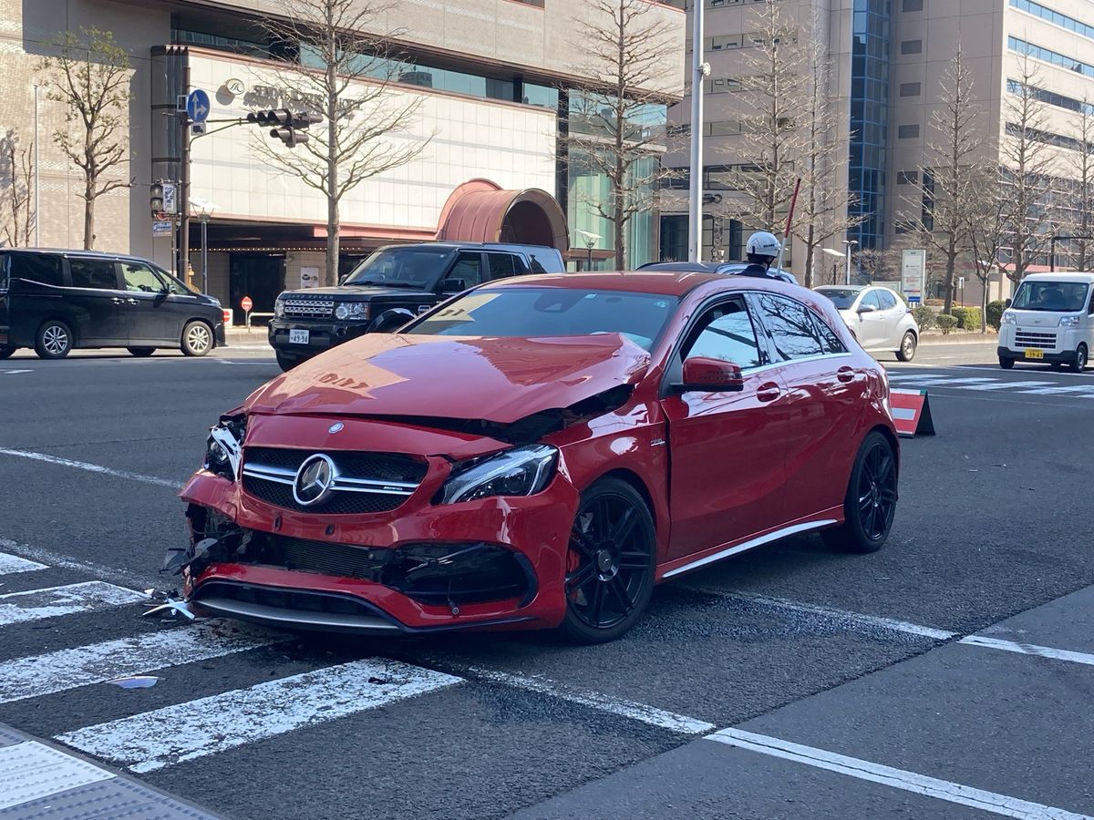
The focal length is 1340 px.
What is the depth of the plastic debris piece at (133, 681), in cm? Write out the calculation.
Endpoints: (109, 683), (158, 681)
Physical size ≈ 17.9 cm
Size in the image = √((158 - 109)² + (683 - 681)²) = 49 px
Depth = focal length · physical size / size in the image = 1340 · 17.9 / 49 = 489.5 cm
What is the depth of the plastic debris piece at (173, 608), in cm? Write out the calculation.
Endpoints: (143, 612), (195, 619)
Physical size ≈ 22.6 cm
Size in the image = √((195 - 143)² + (619 - 612)²) = 52 px
Depth = focal length · physical size / size in the image = 1340 · 22.6 / 52 = 582.4 cm
